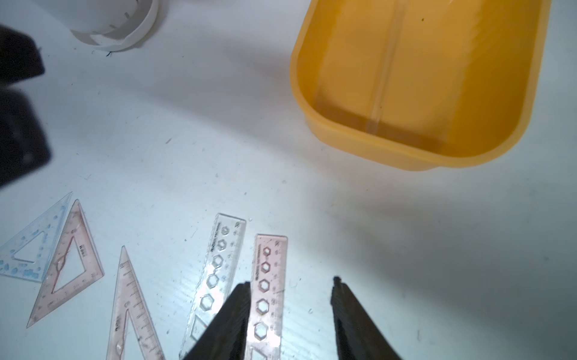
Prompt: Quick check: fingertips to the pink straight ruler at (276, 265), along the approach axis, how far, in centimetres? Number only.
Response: 7.3

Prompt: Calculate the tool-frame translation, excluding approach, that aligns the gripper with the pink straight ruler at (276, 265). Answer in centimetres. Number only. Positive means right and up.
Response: [-1.3, -6.5]

